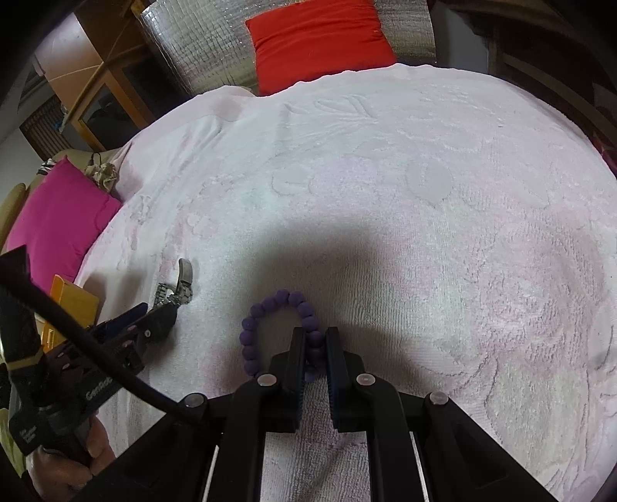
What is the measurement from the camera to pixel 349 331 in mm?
124

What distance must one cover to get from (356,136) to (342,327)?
186mm

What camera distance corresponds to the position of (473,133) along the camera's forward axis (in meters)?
0.172

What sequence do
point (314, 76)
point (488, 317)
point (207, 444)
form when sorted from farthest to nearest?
point (314, 76) > point (488, 317) > point (207, 444)

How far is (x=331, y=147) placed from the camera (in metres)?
0.207

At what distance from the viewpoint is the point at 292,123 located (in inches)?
10.80

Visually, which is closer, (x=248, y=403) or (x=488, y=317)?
(x=248, y=403)

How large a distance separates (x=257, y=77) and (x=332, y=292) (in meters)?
0.721

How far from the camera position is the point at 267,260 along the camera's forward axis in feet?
0.539

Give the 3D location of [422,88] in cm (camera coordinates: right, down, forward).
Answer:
(16.7, -28.0, 25.1)

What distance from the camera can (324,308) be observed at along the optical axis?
0.439ft

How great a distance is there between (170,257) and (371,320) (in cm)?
20.0

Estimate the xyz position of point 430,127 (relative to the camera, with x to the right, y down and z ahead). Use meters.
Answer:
(0.121, -0.150, 0.190)

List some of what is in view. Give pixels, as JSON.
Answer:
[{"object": "purple bead bracelet", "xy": [270, 328]}]

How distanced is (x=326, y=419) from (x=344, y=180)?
0.165 m

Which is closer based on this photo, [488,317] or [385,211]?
[488,317]

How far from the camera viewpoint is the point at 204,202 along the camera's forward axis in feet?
0.758

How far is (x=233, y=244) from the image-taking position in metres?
0.184
